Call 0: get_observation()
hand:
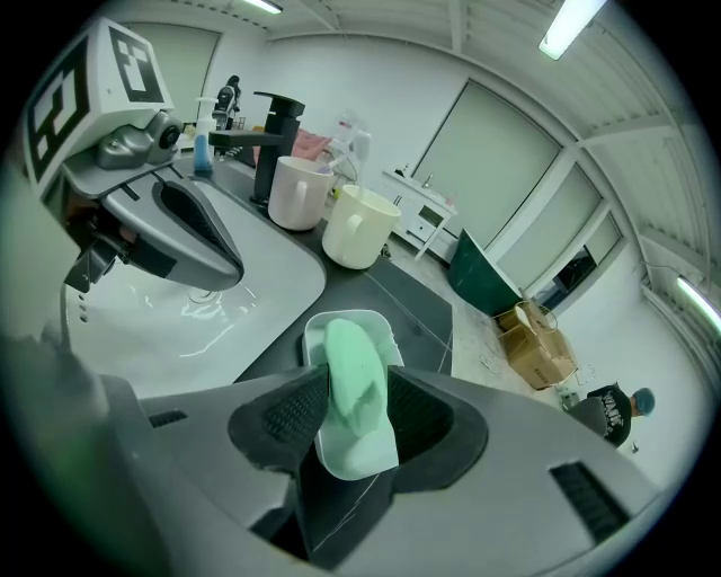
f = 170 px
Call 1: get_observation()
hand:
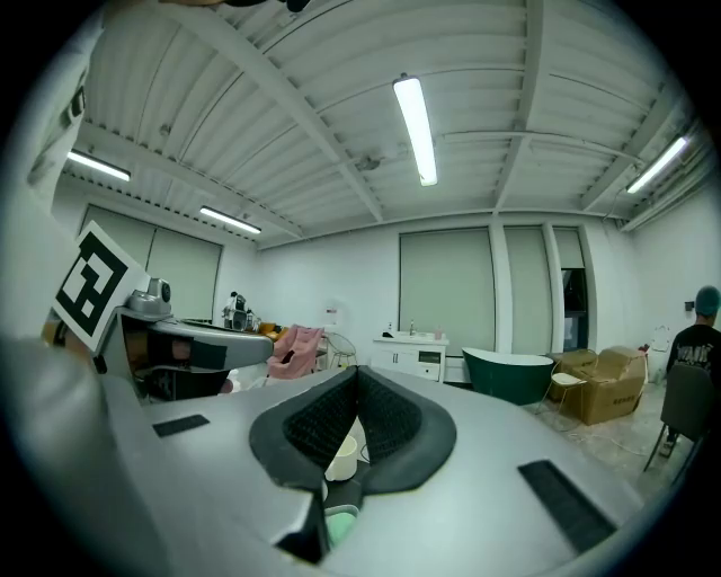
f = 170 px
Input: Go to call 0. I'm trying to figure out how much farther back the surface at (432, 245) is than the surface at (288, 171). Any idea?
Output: approximately 227.6 centimeters
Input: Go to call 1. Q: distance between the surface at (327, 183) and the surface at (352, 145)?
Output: approximately 73.0 centimeters
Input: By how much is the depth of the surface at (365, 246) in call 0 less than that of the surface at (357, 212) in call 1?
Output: 270.8 centimeters
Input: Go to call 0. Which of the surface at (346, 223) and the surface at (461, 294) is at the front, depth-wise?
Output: the surface at (346, 223)
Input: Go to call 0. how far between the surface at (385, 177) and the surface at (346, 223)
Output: approximately 205.6 centimeters
